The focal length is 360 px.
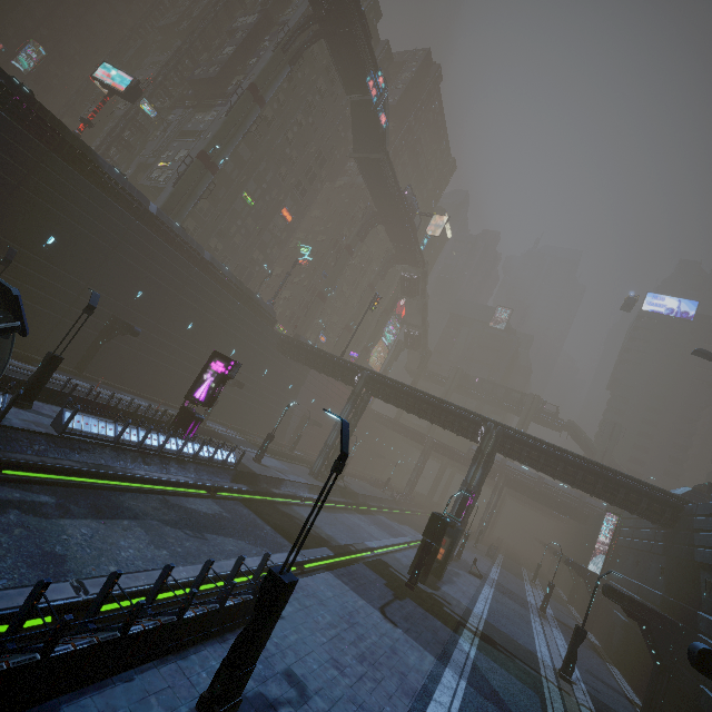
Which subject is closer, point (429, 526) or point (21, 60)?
point (429, 526)

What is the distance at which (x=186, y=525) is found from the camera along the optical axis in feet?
49.2

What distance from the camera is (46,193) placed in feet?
73.6

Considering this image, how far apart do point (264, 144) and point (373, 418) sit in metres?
50.8

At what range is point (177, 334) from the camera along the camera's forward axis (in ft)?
109

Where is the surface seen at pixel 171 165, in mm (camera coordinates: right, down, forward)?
(-20671, -21421, 39969)

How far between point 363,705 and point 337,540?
16.1 meters

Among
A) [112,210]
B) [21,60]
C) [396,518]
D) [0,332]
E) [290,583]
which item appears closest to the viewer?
[290,583]

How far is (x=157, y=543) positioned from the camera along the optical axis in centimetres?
1265

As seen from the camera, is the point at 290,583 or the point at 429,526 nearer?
the point at 290,583

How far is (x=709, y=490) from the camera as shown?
1158 inches

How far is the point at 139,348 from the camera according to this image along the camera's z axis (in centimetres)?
3048

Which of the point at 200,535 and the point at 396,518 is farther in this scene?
the point at 396,518

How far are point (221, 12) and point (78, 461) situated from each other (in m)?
65.4

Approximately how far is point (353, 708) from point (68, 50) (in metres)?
95.2

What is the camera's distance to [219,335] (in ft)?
120

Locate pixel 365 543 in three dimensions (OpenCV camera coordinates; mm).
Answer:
(632, 12522, 23781)

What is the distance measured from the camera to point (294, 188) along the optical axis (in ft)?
167

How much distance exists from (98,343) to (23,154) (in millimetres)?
12571

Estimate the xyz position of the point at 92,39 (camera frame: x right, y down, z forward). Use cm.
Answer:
(-4730, -5690, 6400)

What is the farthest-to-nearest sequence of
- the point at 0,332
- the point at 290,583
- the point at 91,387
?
the point at 91,387 > the point at 0,332 > the point at 290,583

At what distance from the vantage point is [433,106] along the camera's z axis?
74188mm

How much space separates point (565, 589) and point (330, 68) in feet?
267
